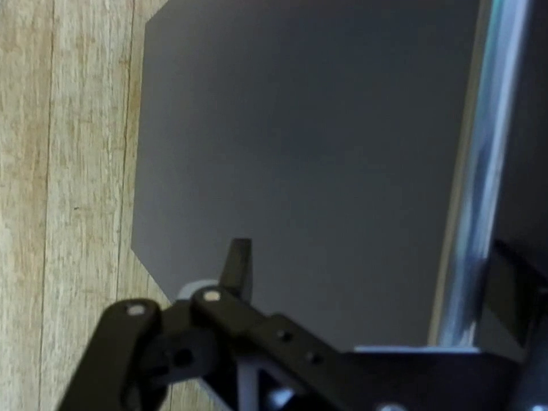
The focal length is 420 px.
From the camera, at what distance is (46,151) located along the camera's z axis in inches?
30.90

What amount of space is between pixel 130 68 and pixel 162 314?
0.821m

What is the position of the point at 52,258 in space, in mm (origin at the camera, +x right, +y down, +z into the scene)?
(-425, 103, 817)

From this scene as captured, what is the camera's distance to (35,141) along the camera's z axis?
2.542ft

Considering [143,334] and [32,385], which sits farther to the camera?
[32,385]

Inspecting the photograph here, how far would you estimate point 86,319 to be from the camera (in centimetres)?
86.3

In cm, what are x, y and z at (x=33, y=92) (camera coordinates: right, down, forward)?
(-43.0, -20.2, 76.2)

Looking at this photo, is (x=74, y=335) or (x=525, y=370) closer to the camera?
(x=525, y=370)

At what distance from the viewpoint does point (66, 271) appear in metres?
0.833

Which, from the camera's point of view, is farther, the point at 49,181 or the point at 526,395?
the point at 49,181

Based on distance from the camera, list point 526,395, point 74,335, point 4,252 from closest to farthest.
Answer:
point 526,395 → point 4,252 → point 74,335

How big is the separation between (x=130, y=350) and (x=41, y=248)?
0.823 m

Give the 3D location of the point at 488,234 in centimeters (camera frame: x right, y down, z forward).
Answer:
(7.1, 1.0, 13.7)

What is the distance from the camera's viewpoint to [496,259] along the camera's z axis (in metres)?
0.142

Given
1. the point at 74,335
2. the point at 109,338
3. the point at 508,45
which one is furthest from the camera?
the point at 74,335

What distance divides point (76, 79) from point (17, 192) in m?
0.233

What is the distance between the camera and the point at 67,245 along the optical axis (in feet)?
2.709

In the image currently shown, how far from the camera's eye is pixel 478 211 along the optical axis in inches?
5.34

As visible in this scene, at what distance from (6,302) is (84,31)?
0.525m

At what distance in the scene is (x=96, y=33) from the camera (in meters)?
0.796

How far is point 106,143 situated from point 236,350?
81.8 centimetres

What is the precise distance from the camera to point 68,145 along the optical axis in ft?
2.627

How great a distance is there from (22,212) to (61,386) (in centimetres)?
36.4
